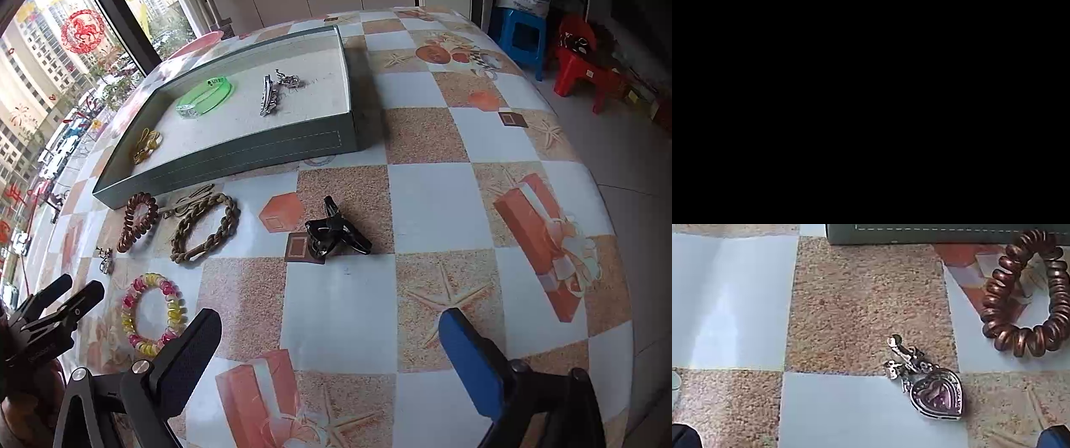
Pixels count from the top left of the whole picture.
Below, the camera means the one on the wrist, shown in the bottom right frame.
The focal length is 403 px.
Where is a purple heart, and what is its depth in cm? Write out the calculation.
Position in the image: (935, 392)
Opposite edges: (887, 359), (965, 411)
Span in pixels = sqrt((965 - 887)^2 + (411 - 359)^2) = 94 px
Physical span ≈ 3.4 cm
Distance = focal length * physical span / span in pixels = 403 * 3.4 / 94 = 14.6 cm
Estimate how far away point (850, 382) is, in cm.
14.0
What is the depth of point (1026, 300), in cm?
16.5
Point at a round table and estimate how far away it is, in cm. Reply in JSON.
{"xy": [709, 284], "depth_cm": 15.8}
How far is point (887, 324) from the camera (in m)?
0.15
